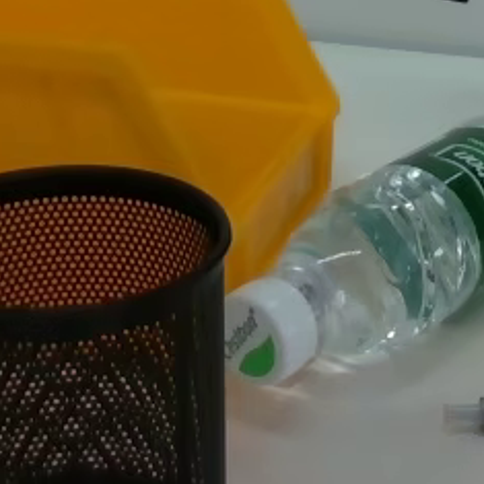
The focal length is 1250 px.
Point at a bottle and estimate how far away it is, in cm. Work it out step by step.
Position in the image: (398, 250)
Edge pixels: (347, 189), (435, 323)
Size in pixels = sqrt((435 - 347)**2 + (323 - 189)**2) = 160 px
Real size ~ 5.6 cm
Depth = focal length * real size / size in pixels = 1250 * 5.6 / 160 = 43.8 cm
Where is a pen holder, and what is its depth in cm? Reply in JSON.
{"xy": [23, 450], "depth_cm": 27.0}
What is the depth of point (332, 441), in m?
0.39
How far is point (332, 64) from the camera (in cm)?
77.7
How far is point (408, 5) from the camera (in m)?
0.81
